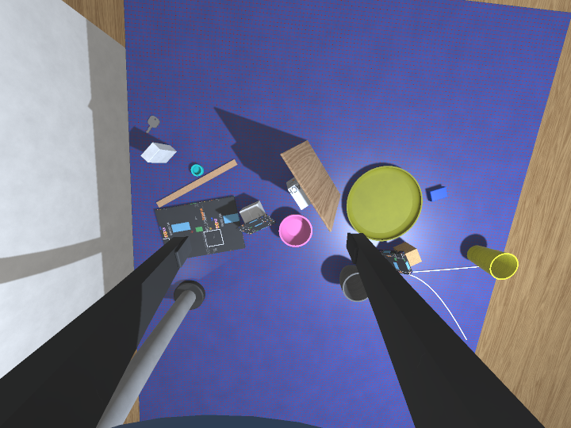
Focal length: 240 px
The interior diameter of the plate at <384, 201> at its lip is 20.6 centimeters.
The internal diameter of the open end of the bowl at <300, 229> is 8.4 centimeters.
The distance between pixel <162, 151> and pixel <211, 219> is 21.4 centimeters.
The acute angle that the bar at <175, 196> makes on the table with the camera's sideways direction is 28°.
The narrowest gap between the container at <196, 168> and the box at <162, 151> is 5.9 centimeters.
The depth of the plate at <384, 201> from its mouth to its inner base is 1.6 centimeters.
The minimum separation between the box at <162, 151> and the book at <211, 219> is 12.2 centimeters.
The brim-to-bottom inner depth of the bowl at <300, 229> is 3.8 centimeters.
